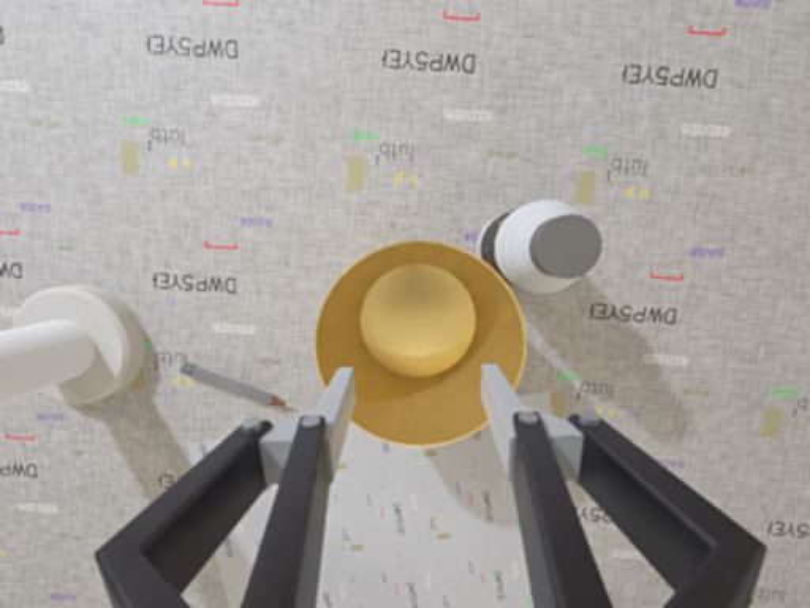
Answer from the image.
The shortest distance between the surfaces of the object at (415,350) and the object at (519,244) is 0.5 cm.
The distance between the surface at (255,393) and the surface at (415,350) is 12.8 cm.
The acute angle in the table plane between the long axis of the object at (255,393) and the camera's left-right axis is 21 deg.
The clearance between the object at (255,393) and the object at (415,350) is 7.4 cm.
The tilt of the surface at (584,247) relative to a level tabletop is 0 deg.
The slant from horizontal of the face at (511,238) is 60 deg.
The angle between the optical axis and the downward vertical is 8 deg.
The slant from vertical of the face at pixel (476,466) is 90 deg.
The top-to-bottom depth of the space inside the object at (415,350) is 7.9 cm.
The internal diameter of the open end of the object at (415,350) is 11.6 cm.
